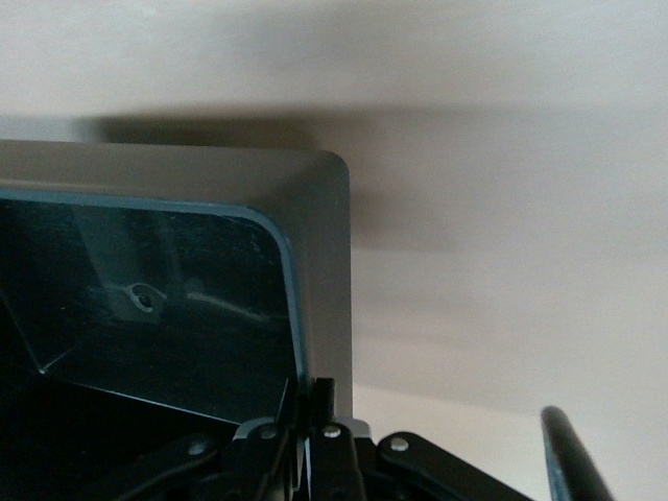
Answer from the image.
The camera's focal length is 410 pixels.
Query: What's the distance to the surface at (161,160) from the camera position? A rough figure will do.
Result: About 19 centimeters from the camera.
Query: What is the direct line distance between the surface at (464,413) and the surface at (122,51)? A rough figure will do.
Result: Somewhere around 40 centimeters.
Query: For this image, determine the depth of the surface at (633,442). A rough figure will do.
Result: 33 centimeters or so.
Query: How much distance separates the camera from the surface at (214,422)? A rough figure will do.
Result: Looks like 32 centimeters.
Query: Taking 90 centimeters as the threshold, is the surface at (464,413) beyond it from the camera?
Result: No
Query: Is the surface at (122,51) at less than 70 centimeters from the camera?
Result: Yes
